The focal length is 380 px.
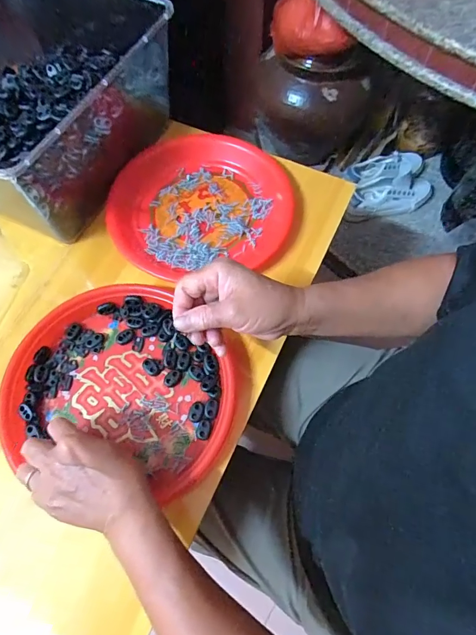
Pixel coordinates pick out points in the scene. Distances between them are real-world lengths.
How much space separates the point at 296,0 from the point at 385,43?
32.0 cm

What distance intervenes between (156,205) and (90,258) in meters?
0.111

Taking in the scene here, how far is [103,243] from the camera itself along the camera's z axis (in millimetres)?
493

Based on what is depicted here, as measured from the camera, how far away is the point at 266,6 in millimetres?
844

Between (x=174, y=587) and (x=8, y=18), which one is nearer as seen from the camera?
(x=174, y=587)

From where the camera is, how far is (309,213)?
51.3 centimetres

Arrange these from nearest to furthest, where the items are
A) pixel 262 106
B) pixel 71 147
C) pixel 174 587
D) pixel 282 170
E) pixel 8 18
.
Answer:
pixel 174 587 → pixel 71 147 → pixel 282 170 → pixel 8 18 → pixel 262 106

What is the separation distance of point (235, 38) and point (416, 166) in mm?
573

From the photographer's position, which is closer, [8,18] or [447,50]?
[447,50]

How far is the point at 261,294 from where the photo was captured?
0.318m

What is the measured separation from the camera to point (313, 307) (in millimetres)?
335

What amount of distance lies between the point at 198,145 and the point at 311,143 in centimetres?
61.6

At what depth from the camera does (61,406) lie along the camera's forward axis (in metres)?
0.402

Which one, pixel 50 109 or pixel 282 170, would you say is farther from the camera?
pixel 282 170

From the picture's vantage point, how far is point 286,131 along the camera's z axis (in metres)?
1.012

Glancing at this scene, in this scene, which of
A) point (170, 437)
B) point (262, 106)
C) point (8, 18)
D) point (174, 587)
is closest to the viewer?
point (174, 587)

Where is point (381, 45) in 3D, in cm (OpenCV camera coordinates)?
(21.3, -40.3, 58.8)

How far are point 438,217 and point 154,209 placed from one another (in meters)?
0.827

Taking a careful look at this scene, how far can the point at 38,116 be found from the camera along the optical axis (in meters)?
0.446

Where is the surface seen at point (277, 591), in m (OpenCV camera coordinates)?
(0.046, 0.316, 0.423)

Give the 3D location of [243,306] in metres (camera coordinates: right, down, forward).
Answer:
(0.004, -0.009, 0.314)

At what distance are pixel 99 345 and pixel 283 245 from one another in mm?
253

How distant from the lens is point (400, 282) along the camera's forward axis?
1.196 feet
